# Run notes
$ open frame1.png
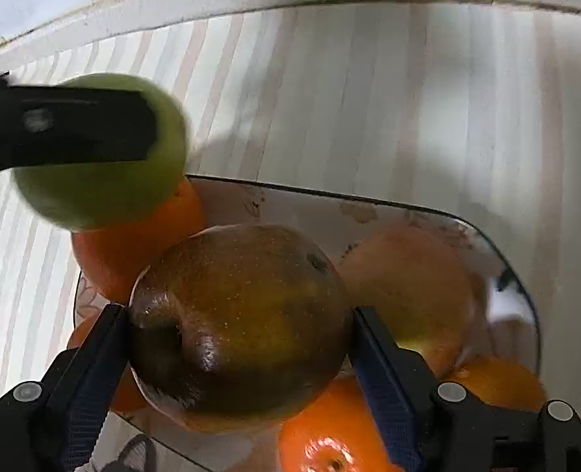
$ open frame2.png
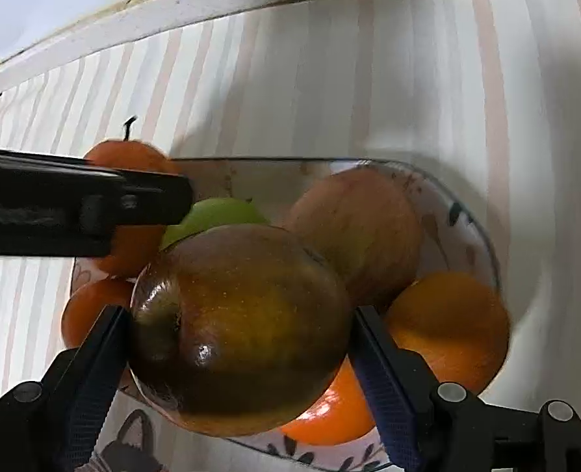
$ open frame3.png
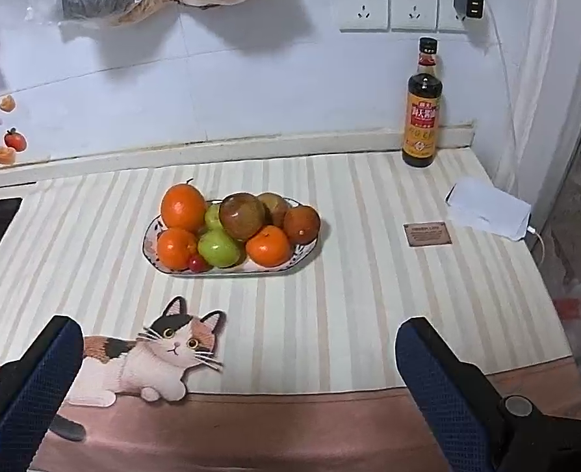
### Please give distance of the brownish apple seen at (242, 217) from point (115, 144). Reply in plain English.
The distance separating the brownish apple seen at (242, 217) and point (115, 144) is roughly 40.4 cm.

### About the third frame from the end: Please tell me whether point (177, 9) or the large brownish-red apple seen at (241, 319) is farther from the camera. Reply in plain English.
Between point (177, 9) and the large brownish-red apple seen at (241, 319), the one lying at greater depth is point (177, 9).

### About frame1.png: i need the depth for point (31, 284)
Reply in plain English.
Along the camera's viewing axis, point (31, 284) is 32.1 cm out.

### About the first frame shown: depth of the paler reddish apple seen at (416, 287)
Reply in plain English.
The paler reddish apple seen at (416, 287) has a depth from the camera of 14.0 cm.

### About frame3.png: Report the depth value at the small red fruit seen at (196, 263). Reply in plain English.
The small red fruit seen at (196, 263) lies at roughly 57.5 cm from the camera.

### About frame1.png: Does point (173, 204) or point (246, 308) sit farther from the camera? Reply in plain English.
Comparing point (173, 204) with point (246, 308), the object at greater depth is point (173, 204).

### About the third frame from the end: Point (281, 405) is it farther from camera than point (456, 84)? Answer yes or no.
No

